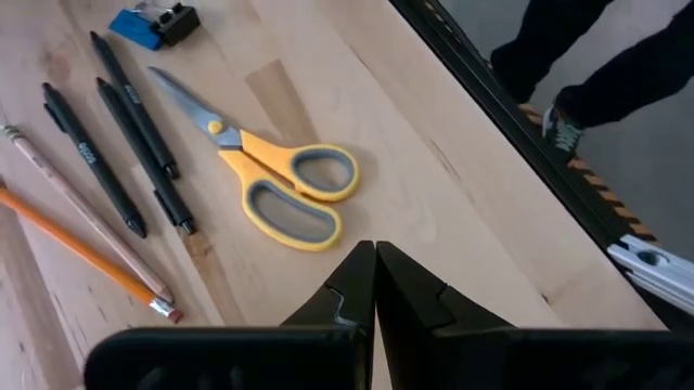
Q: Tell me if the wooden pencil at (x=77, y=203) is nearer to the camera than 400 millimetres. (Y/N)
A: Y
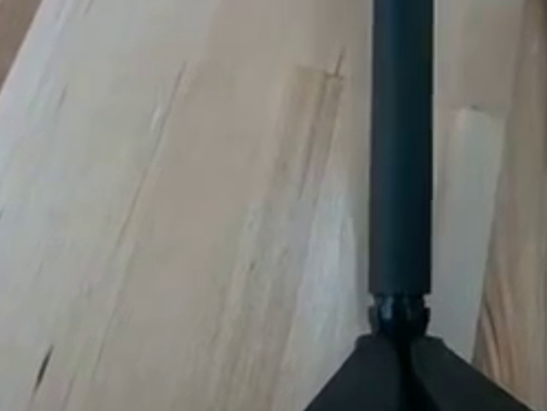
Q: Tell me if the printed pen at (x=398, y=91) is nearer to the camera than 300 millimetres. (Y/N)
A: Y
